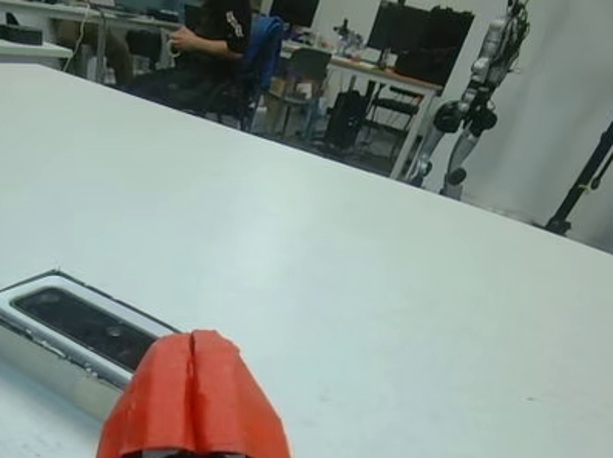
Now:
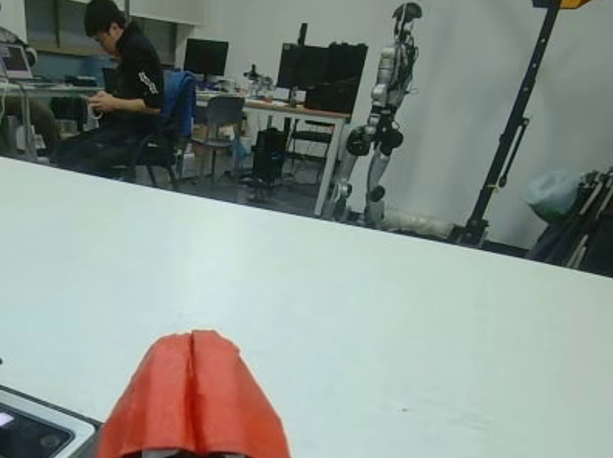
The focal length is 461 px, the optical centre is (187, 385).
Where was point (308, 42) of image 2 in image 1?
[408, 2]
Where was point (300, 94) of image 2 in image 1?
[391, 58]
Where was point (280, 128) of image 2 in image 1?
[362, 92]
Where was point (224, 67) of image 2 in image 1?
[312, 18]
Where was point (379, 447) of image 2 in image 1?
[511, 434]
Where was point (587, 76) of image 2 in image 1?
out of view
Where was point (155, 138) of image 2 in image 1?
[230, 85]
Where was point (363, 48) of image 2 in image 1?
[469, 17]
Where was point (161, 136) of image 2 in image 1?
[238, 84]
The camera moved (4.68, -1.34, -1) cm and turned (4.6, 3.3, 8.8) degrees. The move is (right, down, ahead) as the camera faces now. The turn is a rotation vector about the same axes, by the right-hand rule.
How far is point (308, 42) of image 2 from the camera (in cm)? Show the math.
Match in image 1: (408, 2)
Lens distortion: too large to triangulate
Estimated depth: about 318.4 cm
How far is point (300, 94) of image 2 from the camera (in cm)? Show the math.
Match in image 1: (391, 58)
Lens distortion: small
Corrected for the turn = (391, 58) rotated by (-4.6, -3.3, -8.8) degrees = (305, 93)
Shift in x = 305 - 300 = 5 px, too small to triangulate
Estimated depth: about 328.6 cm
